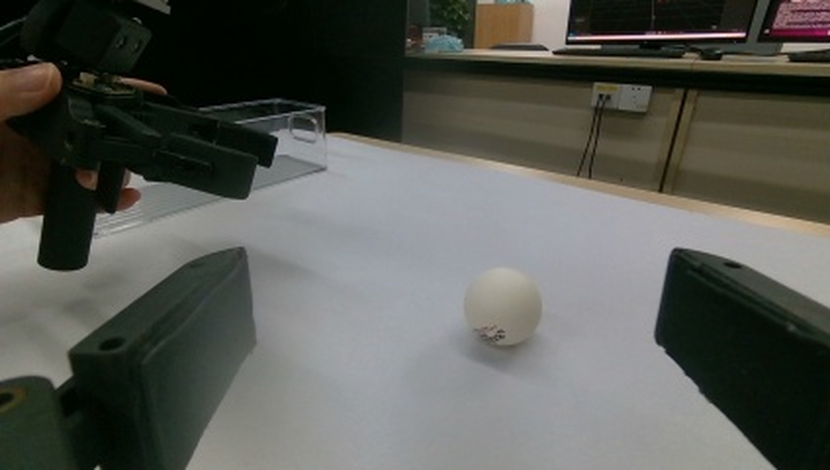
Prompt: Determine whether the ball is narrower than 2.7 inches.
Response: Yes.

